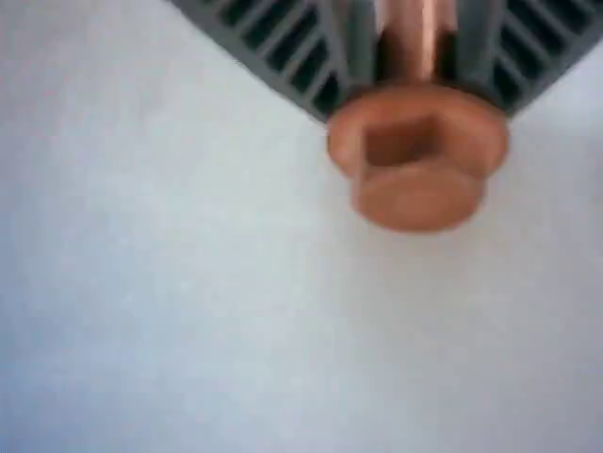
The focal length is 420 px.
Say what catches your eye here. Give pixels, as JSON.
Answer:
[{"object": "bolt", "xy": [416, 170]}]

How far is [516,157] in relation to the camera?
0.126 m

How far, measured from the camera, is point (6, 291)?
0.155m

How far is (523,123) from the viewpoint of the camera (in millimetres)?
121
